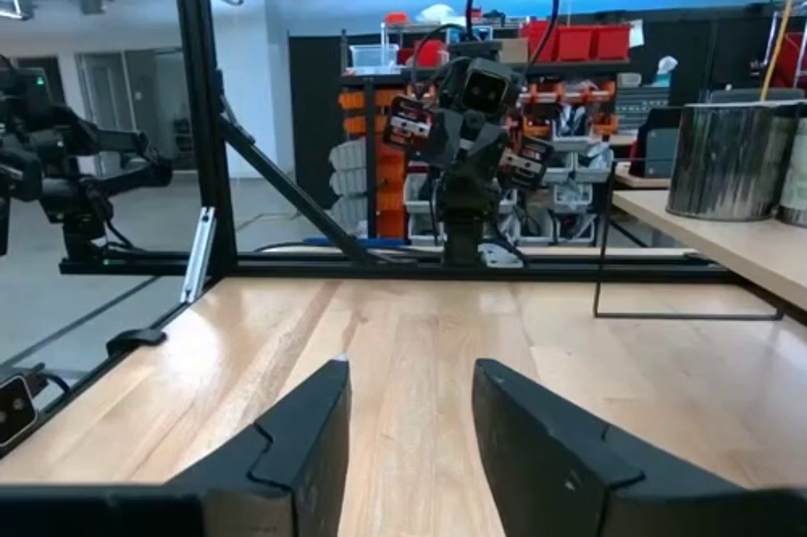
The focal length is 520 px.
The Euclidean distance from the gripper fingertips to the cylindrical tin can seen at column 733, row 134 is 41.9 cm.
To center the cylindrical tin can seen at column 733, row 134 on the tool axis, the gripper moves 27.4 cm to the right and 3.0 cm up.
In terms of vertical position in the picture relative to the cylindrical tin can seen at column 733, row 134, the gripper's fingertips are further down.
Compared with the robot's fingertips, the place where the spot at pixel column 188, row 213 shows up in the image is higher.
